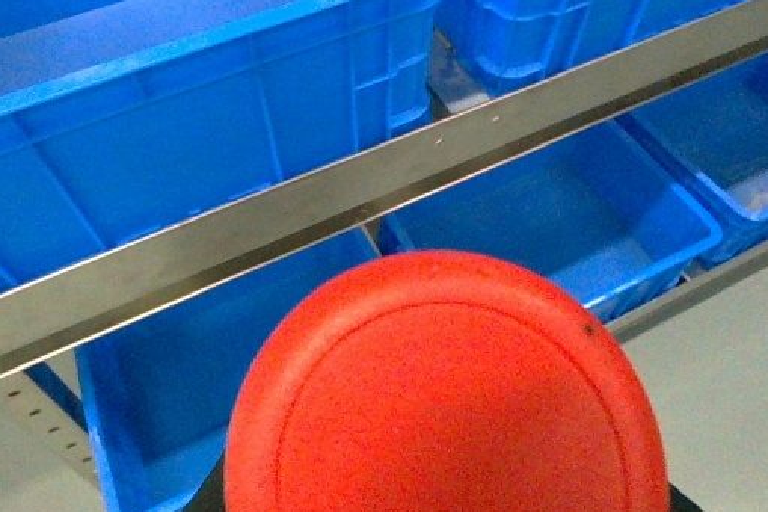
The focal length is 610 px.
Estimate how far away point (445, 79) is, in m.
0.515
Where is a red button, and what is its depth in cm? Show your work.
Pixel: (438, 404)
Opposite edges: (237, 403), (648, 403)
Span in the image = 648 - 237 = 411 px
Real span ≈ 5.4 cm
Depth = focal length × real span / span in the image = 610 × 5.4 / 411 = 8.0 cm
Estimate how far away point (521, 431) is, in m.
0.076
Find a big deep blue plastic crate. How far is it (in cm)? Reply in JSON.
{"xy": [119, 29], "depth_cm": 60.5}
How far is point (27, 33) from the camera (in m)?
0.606
